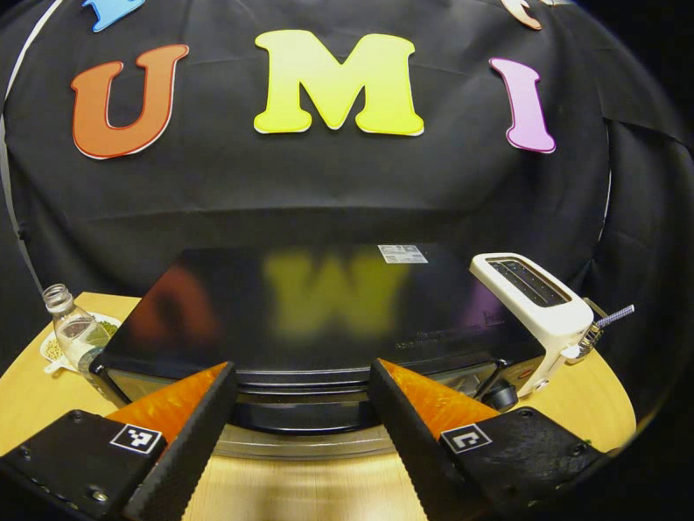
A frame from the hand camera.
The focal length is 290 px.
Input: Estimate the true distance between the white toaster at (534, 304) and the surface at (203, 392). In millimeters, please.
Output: The distance is about 315 mm.
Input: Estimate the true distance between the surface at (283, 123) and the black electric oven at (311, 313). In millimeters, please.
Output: The distance is about 433 mm.
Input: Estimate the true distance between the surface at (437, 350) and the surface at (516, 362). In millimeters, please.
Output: The distance is about 59 mm.
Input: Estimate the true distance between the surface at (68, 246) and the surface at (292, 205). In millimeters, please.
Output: The distance is about 592 mm.
